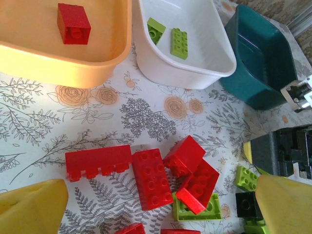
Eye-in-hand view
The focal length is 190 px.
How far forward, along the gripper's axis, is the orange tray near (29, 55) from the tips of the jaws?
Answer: 10.3cm
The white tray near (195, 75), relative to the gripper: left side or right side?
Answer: right
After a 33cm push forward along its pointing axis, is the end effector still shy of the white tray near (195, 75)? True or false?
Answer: false
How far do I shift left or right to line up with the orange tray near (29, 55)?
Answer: left 11.5cm
